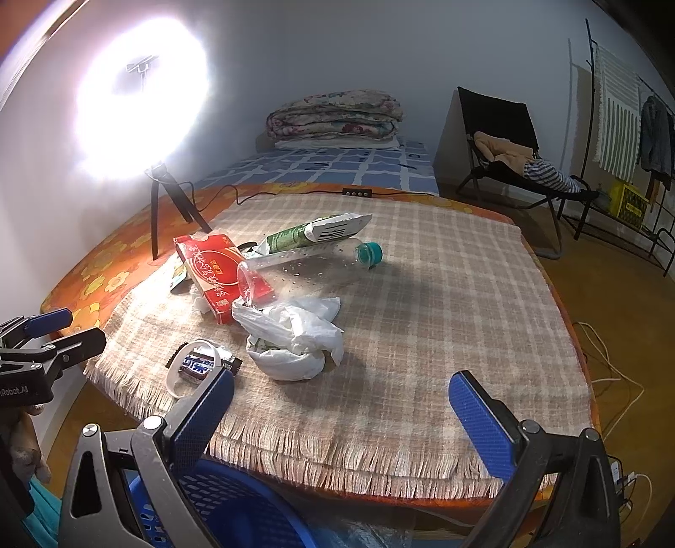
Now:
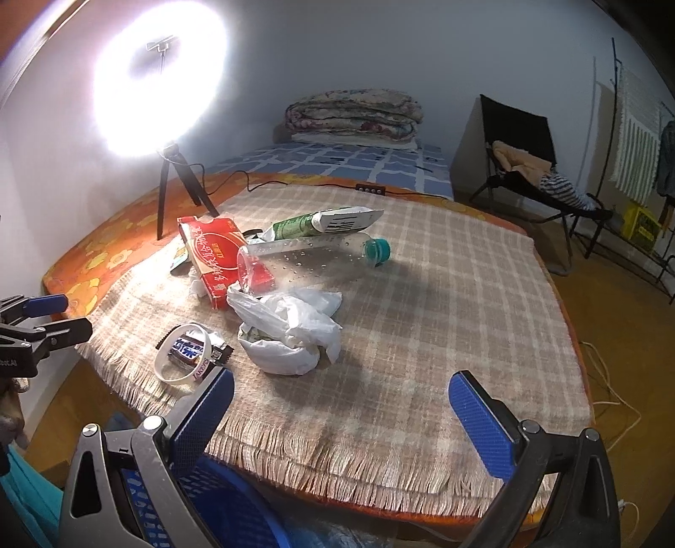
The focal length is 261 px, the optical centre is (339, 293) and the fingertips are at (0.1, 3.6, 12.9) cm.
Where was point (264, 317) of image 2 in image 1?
[269, 328]
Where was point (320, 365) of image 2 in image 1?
[326, 368]
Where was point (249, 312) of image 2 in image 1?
[255, 325]
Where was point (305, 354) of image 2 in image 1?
[311, 359]
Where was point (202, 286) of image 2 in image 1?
[205, 303]
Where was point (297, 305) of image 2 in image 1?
[299, 314]
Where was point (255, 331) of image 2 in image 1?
[261, 342]
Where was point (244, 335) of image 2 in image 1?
[252, 347]
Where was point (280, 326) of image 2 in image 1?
[286, 335]
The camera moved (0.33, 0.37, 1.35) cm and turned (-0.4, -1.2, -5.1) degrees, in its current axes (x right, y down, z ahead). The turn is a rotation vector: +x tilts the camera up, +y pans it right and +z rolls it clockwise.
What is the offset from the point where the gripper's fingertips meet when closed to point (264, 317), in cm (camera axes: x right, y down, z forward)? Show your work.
Match in image 1: (269, 328)
Lens distortion: small
With the camera's turn undone = (269, 328) rotated by (0.4, 1.2, 5.1) degrees = (272, 320)
Shift in x = 272 - 264 = 8 px, too small to triangulate
Depth ≈ 21.1 cm
Right of the camera ≈ -6.3 cm
Down from the camera ≈ 2.1 cm
From the fingertips = (right, down, depth) - fingertips = (-6.3, 2.1, 21.1) - (0.1, 3.6, 12.9) = (-6.4, -1.5, 8.2) cm
If I closed now, would that point be between the fingertips? no
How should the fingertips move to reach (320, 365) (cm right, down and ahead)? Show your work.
Match in image 1: (326, 368)
Lens distortion: small
With the camera's turn undone = (326, 368) rotated by (0.4, 1.2, 5.1) degrees = (325, 365)
Shift in x = 325 - 320 = 5 px, too small to triangulate
Depth ≈ 23.2 cm
Right of the camera ≈ -1.8 cm
Down from the camera ≈ 6.6 cm
From the fingertips = (right, down, depth) - fingertips = (-1.8, 6.6, 23.2) - (0.1, 3.6, 12.9) = (-1.9, 3.0, 10.3) cm
If I closed now, would that point be between the fingertips? no
